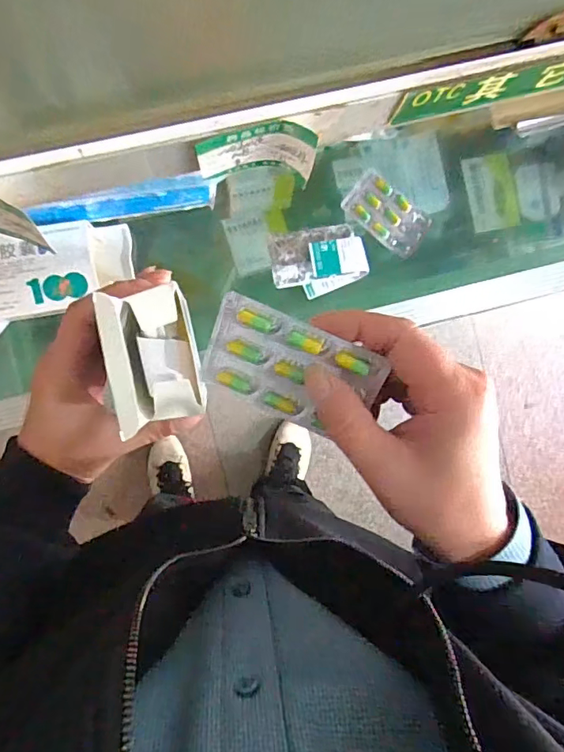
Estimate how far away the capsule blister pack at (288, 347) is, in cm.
26.7
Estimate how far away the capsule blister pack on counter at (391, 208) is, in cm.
54.6
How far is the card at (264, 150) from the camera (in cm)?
24.7
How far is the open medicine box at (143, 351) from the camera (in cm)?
28.6
